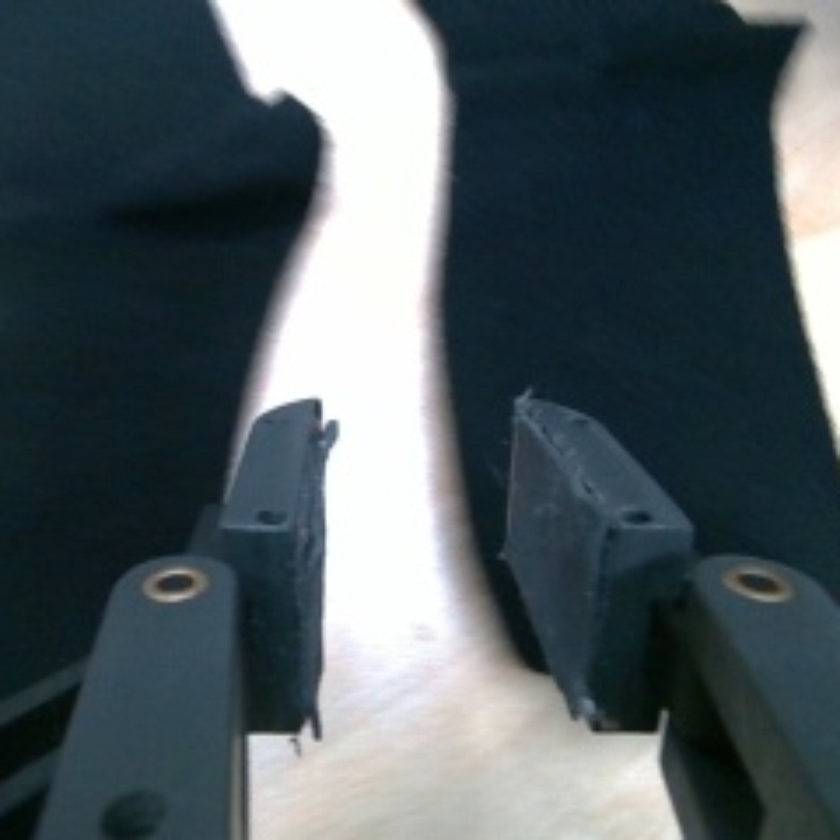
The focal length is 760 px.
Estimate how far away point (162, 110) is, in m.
0.189
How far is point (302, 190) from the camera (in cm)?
17.7
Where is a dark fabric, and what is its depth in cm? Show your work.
Location: (621, 299)
Opposite edges: (447, 334), (791, 294)
Span in pixels = √((791 − 447)² + (334 − 294)²) = 346 px
Real span ≈ 8.0 cm
Distance from the camera = focal length × real span / span in pixels = 760 × 8.0 / 346 = 17.6 cm
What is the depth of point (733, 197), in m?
0.184
